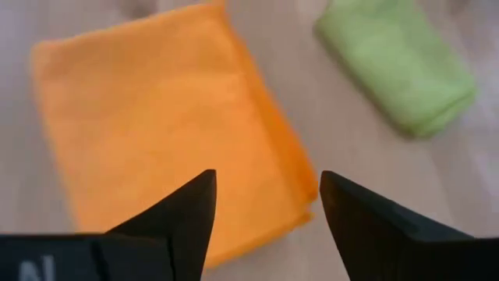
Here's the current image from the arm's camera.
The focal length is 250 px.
Is the green towel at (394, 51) on the gripper's right or left side? Format: JSON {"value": "right"}
What's the remaining forward stroke to the green towel? (in millimetres) Format: JSON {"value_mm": 165}
Up or down in the image to point at the green towel? Format: JSON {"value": "up"}
Say whether the arm needs to shift left or right to align with the orange cloth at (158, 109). Format: JSON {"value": "left"}
How much more must the gripper move forward for its fingers to be level with the orange cloth? (in millimetres) Format: JSON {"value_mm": 107}
